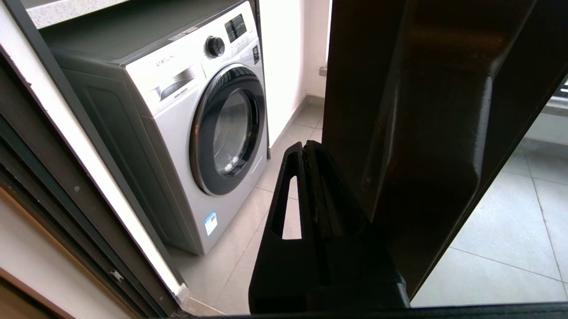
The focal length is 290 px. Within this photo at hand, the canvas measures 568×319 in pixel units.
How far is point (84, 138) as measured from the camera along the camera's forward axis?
0.579 meters

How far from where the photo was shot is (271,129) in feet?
4.879

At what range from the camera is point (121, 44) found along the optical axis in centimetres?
71.9

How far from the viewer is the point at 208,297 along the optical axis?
3.529ft

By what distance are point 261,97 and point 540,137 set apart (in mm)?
1491

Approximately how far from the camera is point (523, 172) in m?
1.402

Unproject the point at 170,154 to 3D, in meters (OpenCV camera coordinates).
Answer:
(-0.313, -0.021, 0.778)

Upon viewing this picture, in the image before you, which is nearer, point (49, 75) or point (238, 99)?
point (49, 75)

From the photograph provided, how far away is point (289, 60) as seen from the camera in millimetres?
1504

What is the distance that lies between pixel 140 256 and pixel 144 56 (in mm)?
532

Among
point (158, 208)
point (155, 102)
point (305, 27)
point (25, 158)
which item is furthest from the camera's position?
point (305, 27)

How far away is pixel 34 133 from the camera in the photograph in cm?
49.4

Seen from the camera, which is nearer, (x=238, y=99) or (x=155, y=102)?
(x=155, y=102)

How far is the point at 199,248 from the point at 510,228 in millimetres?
1291

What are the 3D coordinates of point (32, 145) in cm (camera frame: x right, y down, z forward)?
(-44.1, -3.0, 49.5)

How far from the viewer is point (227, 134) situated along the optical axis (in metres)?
1.074

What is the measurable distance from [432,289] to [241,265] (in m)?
0.734
